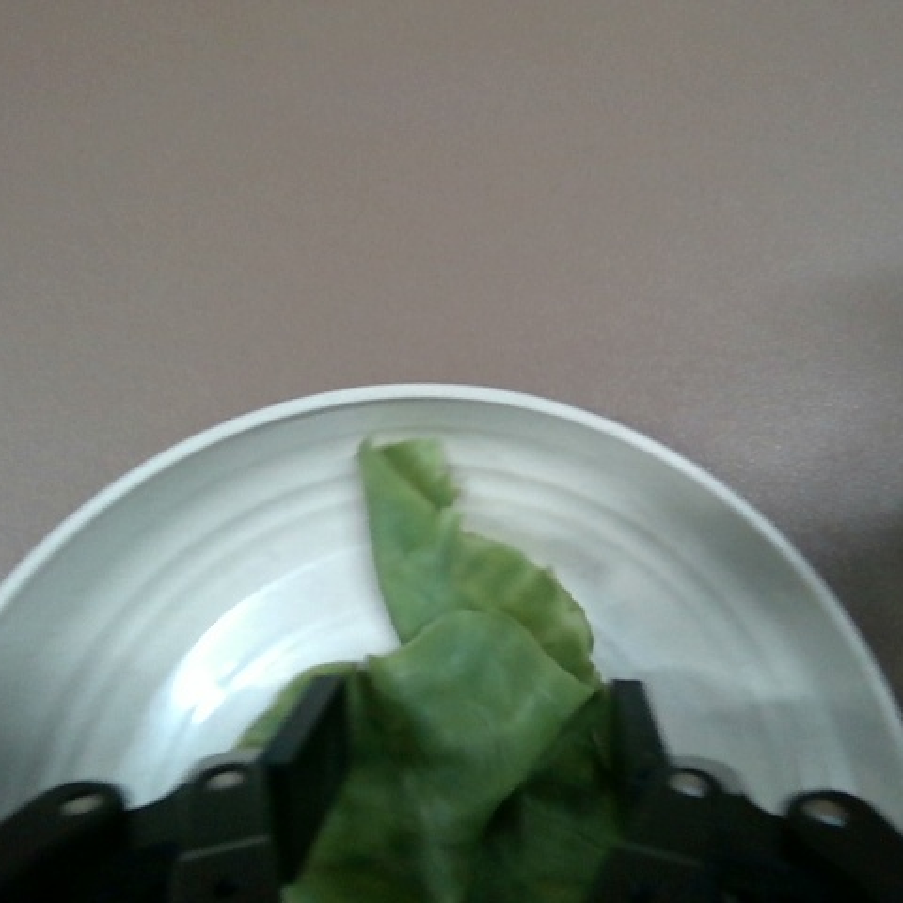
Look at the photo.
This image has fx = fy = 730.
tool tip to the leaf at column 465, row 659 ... 3.8 centimeters
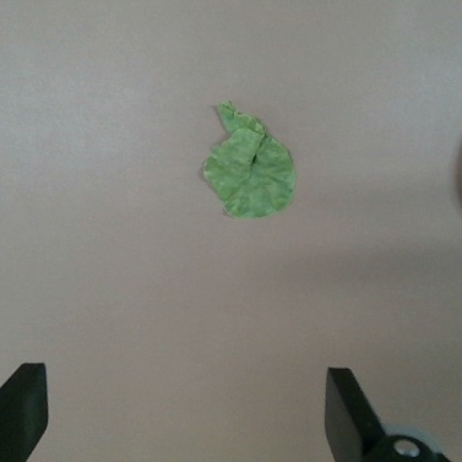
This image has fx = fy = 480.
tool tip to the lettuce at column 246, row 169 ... 43.9 centimeters
